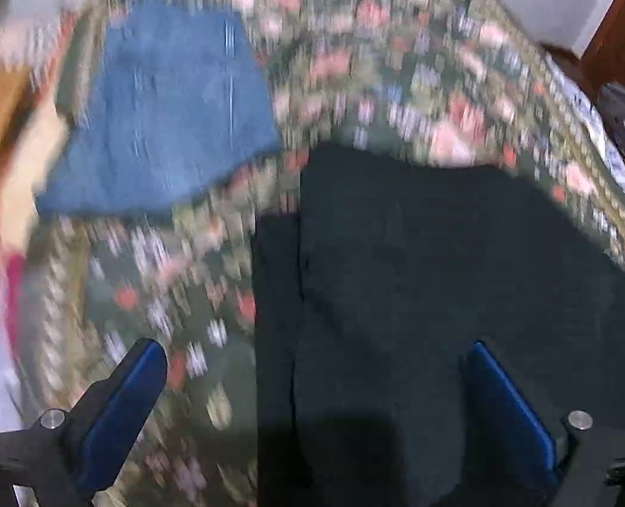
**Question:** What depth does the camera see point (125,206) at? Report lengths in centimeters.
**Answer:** 31.2cm

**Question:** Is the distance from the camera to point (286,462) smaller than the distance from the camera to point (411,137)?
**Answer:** Yes

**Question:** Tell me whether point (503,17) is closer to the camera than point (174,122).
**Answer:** No

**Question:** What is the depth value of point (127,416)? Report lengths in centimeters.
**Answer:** 7.9cm

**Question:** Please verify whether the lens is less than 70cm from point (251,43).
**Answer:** Yes

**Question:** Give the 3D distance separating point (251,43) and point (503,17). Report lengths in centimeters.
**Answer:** 43.5cm

